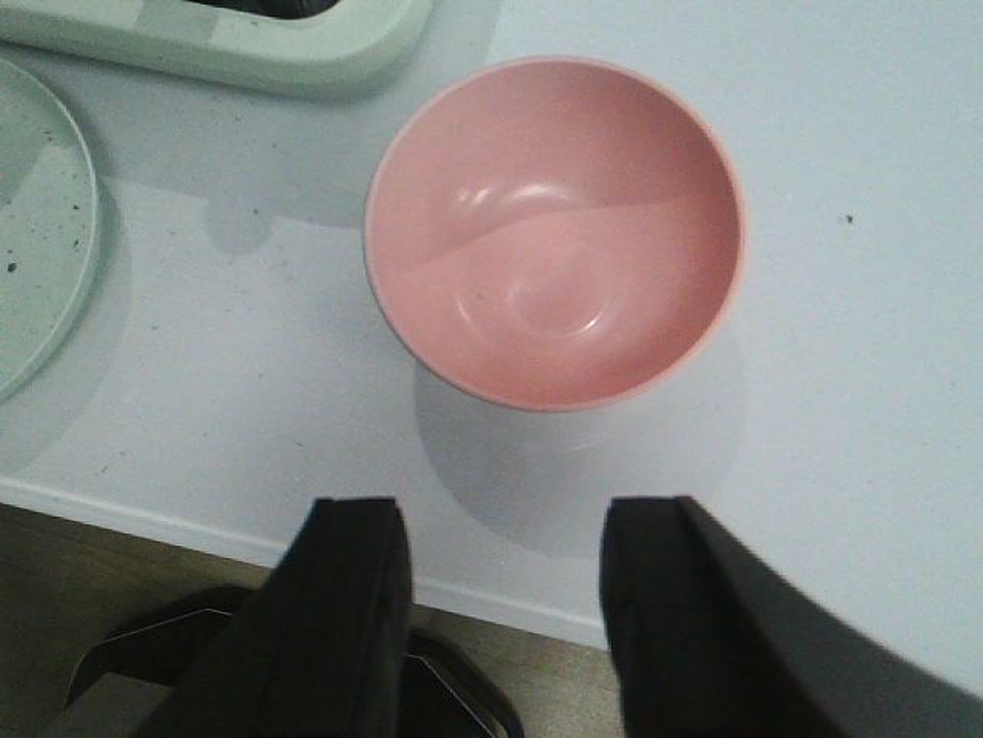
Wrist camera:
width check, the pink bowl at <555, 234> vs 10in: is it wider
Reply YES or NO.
NO
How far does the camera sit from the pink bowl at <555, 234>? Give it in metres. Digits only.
0.317
